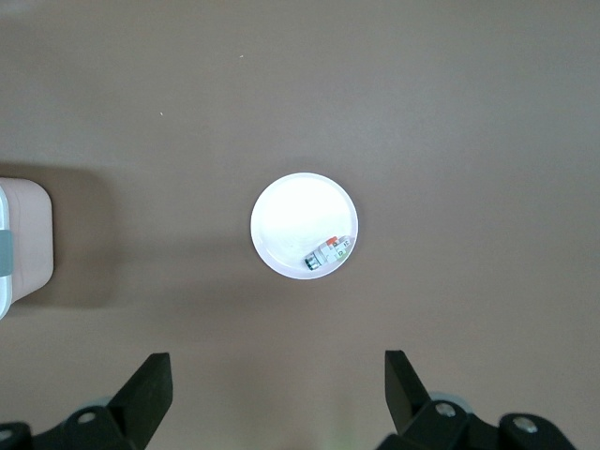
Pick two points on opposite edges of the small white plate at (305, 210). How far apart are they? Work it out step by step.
Real size ≈ 18.3 cm
Edge pixels: (266, 263), (341, 188)
Apparent size = sqrt((341 - 266)^2 + (263 - 188)^2) = 106 px
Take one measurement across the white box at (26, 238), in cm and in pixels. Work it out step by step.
Real size ≈ 18.7 cm
Edge pixels: (26, 180), (26, 294)
Apparent size = 294 - 180 = 114 px
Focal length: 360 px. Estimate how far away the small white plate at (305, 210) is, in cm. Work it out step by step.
Depth = focal length * real size / apparent size = 360 * 18.3 / 106 = 62.2 cm
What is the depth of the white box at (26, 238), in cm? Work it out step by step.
Depth = focal length * real size / apparent size = 360 * 18.7 / 114 = 59.1 cm
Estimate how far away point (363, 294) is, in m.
0.654
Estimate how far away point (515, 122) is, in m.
0.614
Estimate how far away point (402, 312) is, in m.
0.658
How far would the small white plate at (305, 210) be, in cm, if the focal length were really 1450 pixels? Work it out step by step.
Depth = focal length * real size / apparent size = 1450 * 18.3 / 106 = 250.3 cm
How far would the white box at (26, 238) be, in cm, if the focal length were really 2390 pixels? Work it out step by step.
Depth = focal length * real size / apparent size = 2390 * 18.7 / 114 = 392.0 cm
